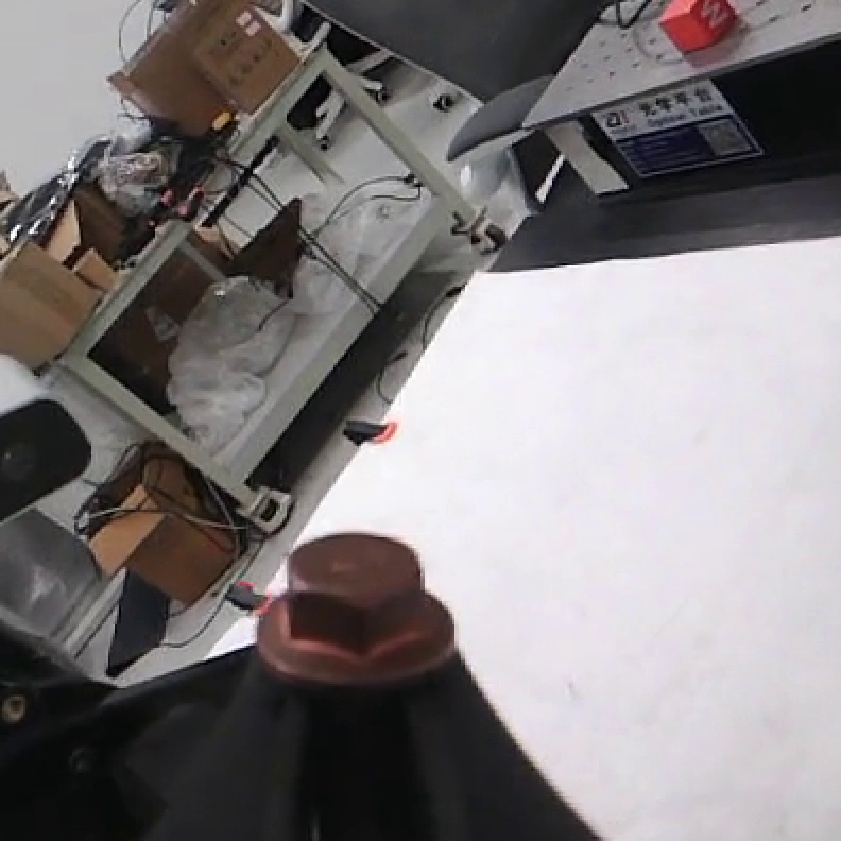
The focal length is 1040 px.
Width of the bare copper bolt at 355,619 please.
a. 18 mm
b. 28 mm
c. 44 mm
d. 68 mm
a
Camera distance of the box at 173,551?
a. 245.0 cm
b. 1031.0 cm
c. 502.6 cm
a
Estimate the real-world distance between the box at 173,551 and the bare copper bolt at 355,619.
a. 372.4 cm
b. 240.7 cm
b
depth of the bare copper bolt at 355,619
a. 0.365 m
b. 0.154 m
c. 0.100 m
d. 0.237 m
c
